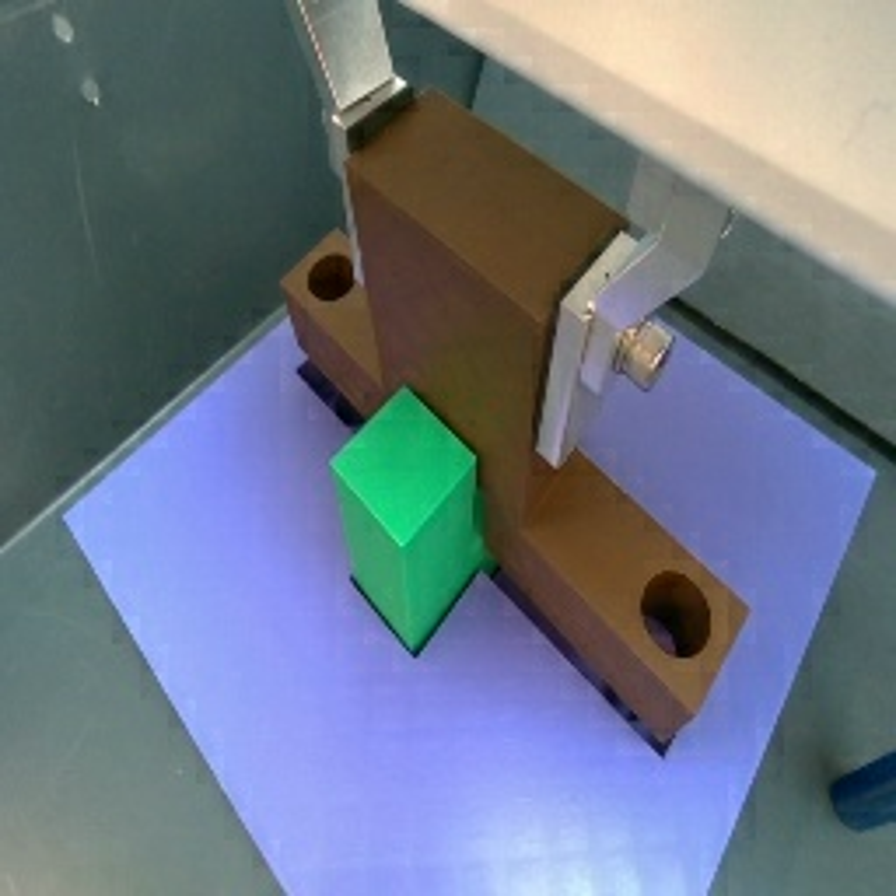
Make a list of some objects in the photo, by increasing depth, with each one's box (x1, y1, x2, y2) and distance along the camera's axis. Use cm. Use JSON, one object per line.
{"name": "green rectangular block", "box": [332, 388, 490, 654], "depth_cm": 15.3}
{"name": "purple sheet", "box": [66, 322, 872, 896], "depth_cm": 17.0}

